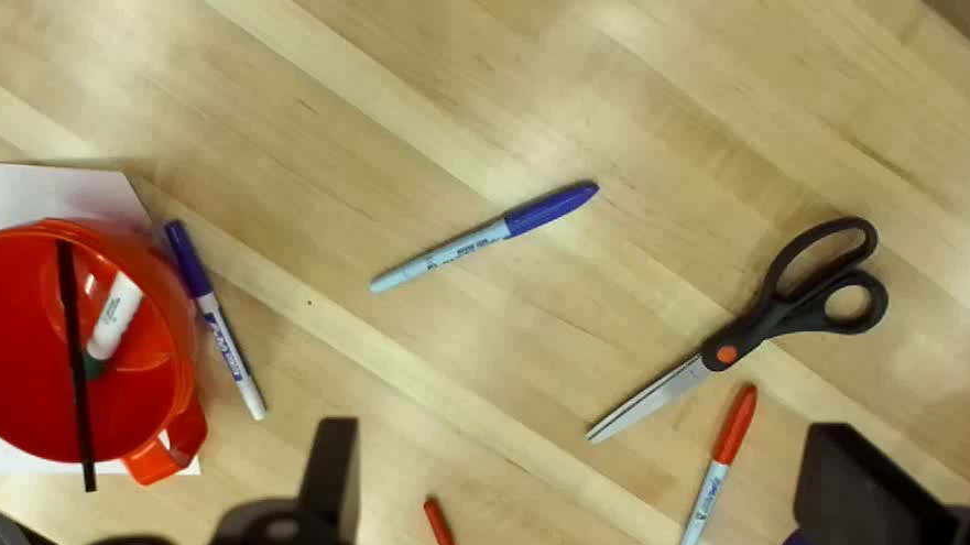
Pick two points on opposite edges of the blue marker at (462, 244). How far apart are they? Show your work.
Real size ≈ 14.2 cm
Edges: (370, 285), (598, 185)
Size in the image = √((598 - 370)² + (285 - 185)²) = 249 px
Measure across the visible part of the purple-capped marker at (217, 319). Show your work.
Real size ≈ 13.5 cm
Edges: (168, 221), (265, 415)
Size in the image = √((265 - 168)² + (415 - 221)²) = 217 px
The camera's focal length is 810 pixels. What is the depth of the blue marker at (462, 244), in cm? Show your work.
Depth = focal length · real size / size in the image = 810 · 14.2 / 249 = 46.2 cm
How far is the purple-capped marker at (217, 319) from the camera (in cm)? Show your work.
Depth = focal length · real size / size in the image = 810 · 13.5 / 217 = 50.4 cm
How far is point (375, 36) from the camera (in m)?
0.425
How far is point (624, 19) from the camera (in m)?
0.411
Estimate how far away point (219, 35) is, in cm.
43.1
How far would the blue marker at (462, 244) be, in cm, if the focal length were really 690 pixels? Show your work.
Depth = focal length · real size / size in the image = 690 · 14.2 / 249 = 39.3 cm
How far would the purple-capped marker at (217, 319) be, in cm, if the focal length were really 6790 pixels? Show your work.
Depth = focal length · real size / size in the image = 6790 · 13.5 / 217 = 422.4 cm
